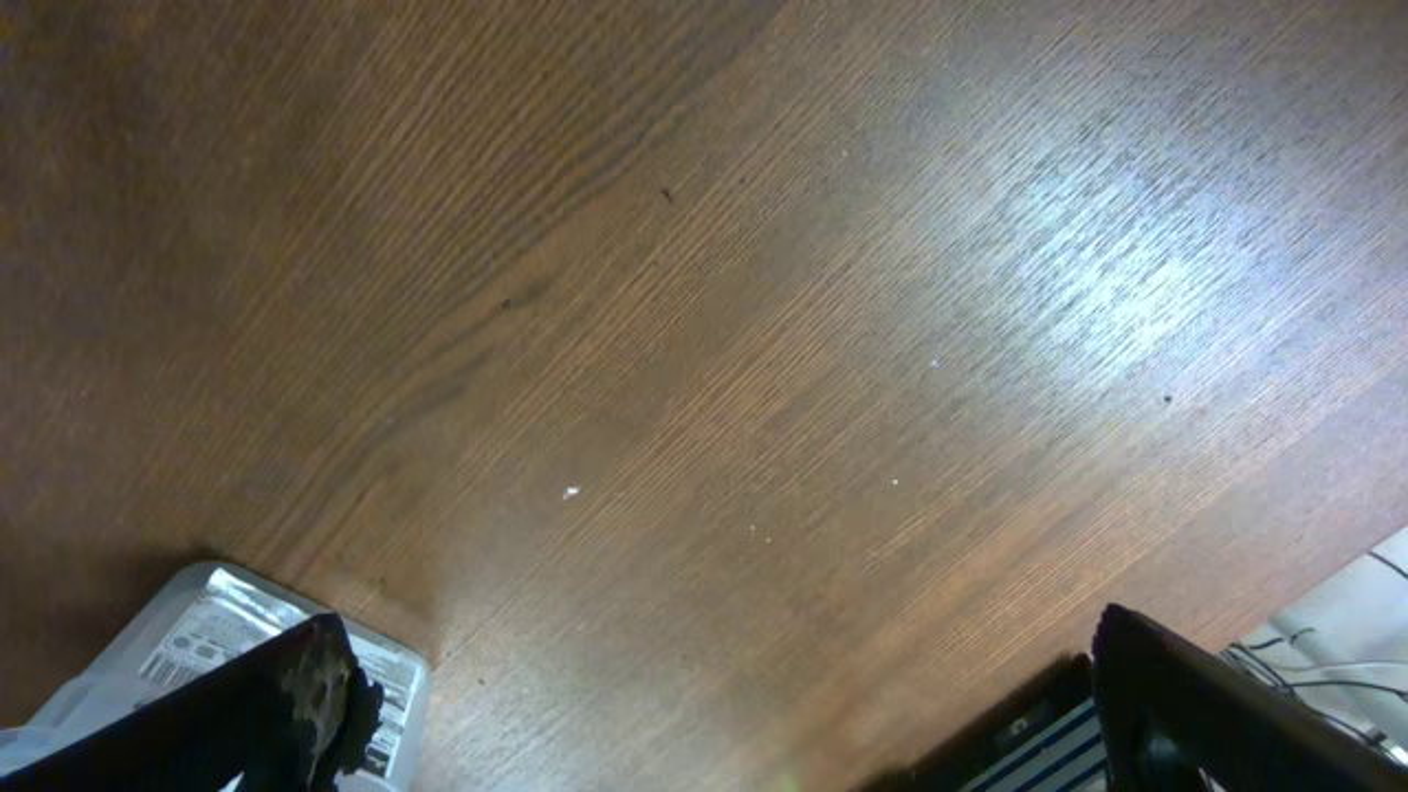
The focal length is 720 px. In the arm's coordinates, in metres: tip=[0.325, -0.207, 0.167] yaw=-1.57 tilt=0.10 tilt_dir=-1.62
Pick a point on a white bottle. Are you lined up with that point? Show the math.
White bottle: pixel (216, 612)
Going straight down, the gripper lands at: (652, 282)
Gap right in the picture: about -0.167 m
Gap up in the picture: about -0.116 m
Picture right, in the arm's axes = (cos(yaw), sin(yaw)) = (cos(-1.57), sin(-1.57)) = (0.001, -1.000)
Picture up, in the arm's axes = (-sin(yaw), cos(yaw)) = (1.000, 0.001)
Move = gap right * picture right + gap up * picture up = -0.167 * (0.001, -1.000) + (-0.116) * (1.000, 0.001) = (-0.116, 0.167) m
New position = tip + move = (0.325, -0.207) + (-0.116, 0.167) = (0.209, -0.040) m
Distance to move = sqrt((-0.116)^2 + 0.167^2) = 0.203 m
Lined up (within 0.02 m)? 0.203 >= 0.02, so no
